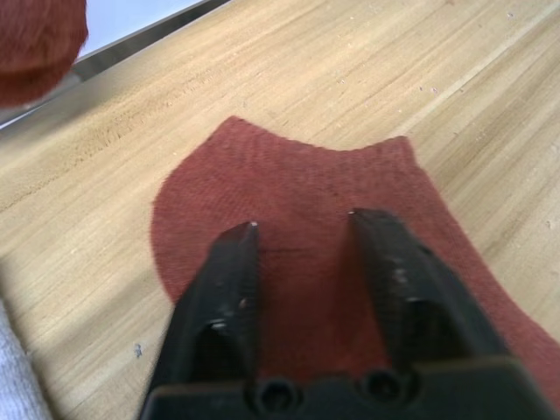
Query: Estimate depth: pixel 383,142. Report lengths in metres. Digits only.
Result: 0.143
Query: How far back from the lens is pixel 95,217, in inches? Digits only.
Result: 5.0
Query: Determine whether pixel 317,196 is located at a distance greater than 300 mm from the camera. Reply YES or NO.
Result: NO
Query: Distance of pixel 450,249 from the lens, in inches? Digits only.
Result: 4.7
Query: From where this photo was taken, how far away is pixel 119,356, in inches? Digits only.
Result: 4.1
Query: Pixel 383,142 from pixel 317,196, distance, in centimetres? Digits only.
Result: 4.3
